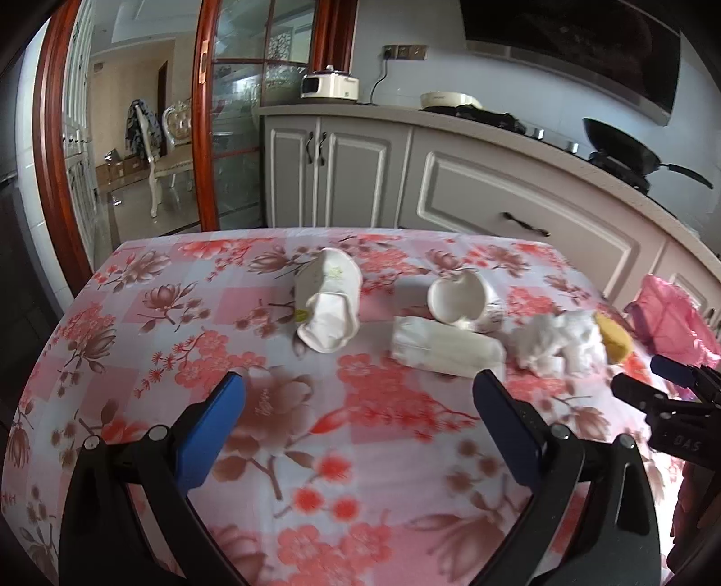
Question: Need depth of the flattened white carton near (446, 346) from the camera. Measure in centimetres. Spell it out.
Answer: twenty centimetres

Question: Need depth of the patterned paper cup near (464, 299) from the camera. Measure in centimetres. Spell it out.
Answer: twenty-two centimetres

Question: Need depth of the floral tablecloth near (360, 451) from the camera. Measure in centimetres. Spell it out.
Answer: fifteen centimetres

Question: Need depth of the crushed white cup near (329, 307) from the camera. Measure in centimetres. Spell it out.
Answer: twenty centimetres

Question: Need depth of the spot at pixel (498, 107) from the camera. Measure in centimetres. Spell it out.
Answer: eighty-seven centimetres

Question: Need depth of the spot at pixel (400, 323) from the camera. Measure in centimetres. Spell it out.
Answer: twenty-one centimetres

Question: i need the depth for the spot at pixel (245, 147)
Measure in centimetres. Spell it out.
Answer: one hundred twenty-three centimetres

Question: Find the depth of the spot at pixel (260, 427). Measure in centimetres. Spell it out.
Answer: sixteen centimetres

